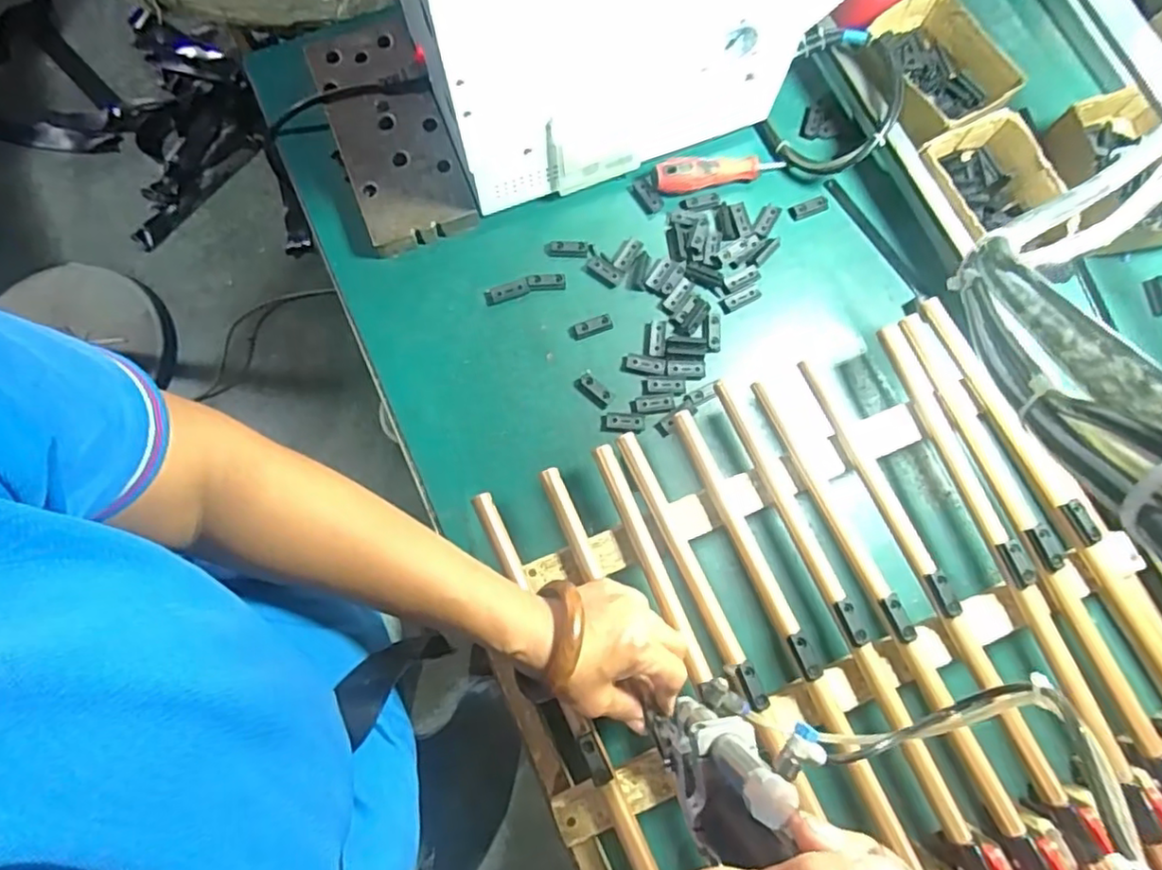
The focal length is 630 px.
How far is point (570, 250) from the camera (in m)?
0.600
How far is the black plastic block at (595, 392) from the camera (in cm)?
56.9
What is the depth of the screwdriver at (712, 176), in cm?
60.1
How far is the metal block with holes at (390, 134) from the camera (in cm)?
61.3
